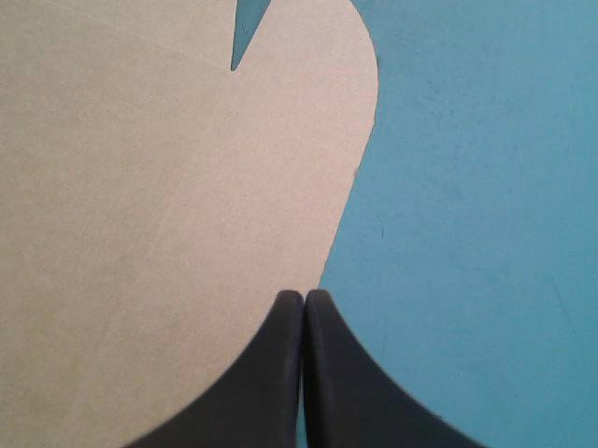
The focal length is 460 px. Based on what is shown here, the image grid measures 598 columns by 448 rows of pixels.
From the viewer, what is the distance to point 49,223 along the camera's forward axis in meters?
0.271

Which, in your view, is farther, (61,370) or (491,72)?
(491,72)

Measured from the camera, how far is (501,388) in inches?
10.66

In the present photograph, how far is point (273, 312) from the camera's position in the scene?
104 millimetres

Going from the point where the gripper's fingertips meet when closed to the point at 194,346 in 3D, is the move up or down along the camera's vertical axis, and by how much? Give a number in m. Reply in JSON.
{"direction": "down", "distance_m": 0.047}

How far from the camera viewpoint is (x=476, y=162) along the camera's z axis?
311mm

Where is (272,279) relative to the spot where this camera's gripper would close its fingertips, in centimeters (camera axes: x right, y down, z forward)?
(-1.6, 1.3, 14.8)

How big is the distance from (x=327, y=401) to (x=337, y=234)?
21.6 centimetres

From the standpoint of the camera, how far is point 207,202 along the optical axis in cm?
28.1

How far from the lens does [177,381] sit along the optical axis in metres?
0.246

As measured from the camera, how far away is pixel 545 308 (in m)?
0.287

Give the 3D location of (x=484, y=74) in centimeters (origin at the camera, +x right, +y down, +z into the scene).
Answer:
(13.3, -9.1, 33.1)

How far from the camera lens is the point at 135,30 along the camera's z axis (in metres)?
0.313

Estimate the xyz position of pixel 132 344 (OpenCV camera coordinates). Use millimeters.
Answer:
(-89, 77, 251)

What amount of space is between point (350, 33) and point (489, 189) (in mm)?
145

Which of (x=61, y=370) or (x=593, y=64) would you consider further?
(x=593, y=64)

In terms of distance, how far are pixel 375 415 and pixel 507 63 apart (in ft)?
1.082

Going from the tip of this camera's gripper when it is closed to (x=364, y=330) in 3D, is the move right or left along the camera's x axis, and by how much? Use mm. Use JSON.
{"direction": "right", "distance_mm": 38}

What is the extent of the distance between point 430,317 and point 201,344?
5.31 inches

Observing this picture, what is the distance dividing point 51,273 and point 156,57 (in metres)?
0.151

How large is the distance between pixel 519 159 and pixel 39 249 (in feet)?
1.005

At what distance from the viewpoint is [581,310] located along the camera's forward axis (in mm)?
289

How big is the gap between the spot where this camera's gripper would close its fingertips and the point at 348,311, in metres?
0.158

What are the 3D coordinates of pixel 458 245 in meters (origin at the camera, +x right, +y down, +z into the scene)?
(0.101, 0.028, 0.293)
